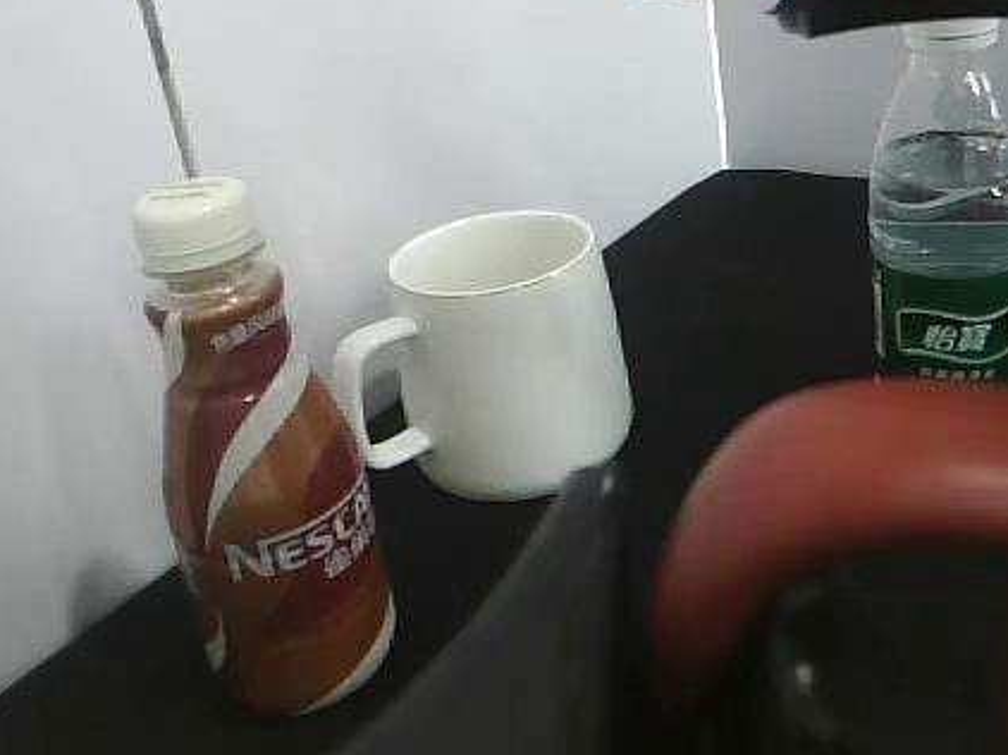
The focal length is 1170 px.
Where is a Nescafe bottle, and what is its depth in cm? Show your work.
Pixel: (263, 469)
Edge pixels: (197, 181), (314, 708)
Span in pixels = √((314 - 197)² + (708 - 181)²) = 540 px
Real span ≈ 16.1 cm
Depth = focal length · real span / span in pixels = 1170 · 16.1 / 540 = 34.9 cm
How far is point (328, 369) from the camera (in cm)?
49.7
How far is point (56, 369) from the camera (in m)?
0.39
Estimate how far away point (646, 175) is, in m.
0.70
